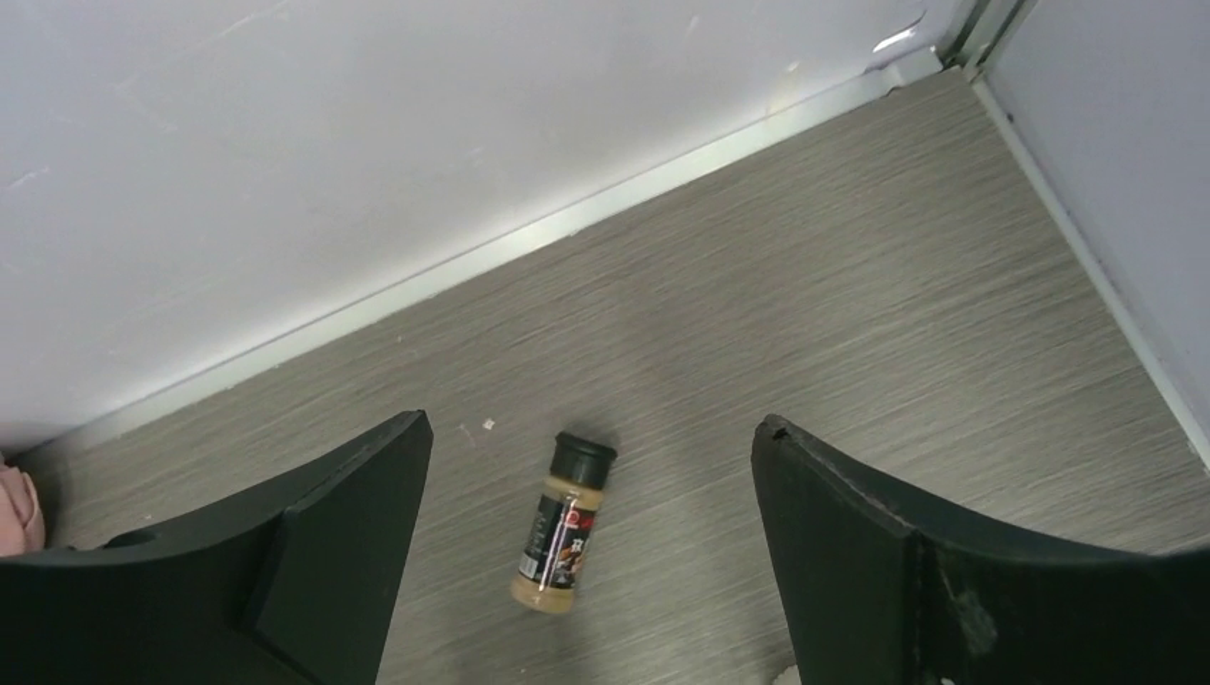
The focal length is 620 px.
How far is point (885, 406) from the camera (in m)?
0.387
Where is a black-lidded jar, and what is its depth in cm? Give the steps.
Pixel: (557, 545)
Edges: (537, 610), (588, 442)
Span in pixels = √((588 − 537)² + (610 − 442)²) = 176 px
Actual span ≈ 10.8 cm
Distance from the camera = focal length × actual span / span in pixels = 620 × 10.8 / 176 = 38.0 cm
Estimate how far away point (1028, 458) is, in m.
0.367
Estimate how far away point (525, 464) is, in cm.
42.4
